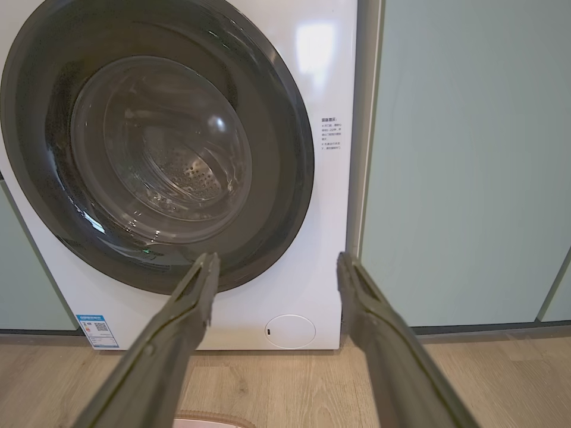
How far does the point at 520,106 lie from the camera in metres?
0.481

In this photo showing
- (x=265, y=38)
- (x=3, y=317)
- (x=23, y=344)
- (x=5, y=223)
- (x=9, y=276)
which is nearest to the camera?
(x=265, y=38)

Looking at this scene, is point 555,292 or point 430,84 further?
point 555,292

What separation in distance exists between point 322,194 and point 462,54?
11.75 inches

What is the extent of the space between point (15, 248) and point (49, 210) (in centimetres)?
18.7

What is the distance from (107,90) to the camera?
0.444 m

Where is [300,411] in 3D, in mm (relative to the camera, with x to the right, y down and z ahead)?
(31, 402, 596)

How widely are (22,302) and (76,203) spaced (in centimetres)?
36.9

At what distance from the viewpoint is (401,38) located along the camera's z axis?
431 mm

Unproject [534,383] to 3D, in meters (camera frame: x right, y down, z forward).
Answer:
(0.542, 0.370, 0.632)

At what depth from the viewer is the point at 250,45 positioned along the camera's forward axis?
394mm

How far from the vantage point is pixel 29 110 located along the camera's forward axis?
418 millimetres

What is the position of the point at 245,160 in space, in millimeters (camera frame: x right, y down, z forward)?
(-66, -88, 481)

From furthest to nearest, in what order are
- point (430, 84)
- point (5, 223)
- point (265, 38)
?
point (5, 223) > point (430, 84) > point (265, 38)

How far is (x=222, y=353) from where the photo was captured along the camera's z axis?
72.1cm

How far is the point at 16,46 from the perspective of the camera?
0.372 meters

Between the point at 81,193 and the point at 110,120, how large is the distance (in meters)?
0.142

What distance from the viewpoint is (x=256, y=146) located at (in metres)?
0.457

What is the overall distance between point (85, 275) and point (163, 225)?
0.215 m

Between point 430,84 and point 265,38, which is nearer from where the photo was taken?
point 265,38

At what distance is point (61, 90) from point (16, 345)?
77.2cm

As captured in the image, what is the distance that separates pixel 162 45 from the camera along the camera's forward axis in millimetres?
409

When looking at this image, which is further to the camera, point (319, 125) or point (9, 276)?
point (9, 276)
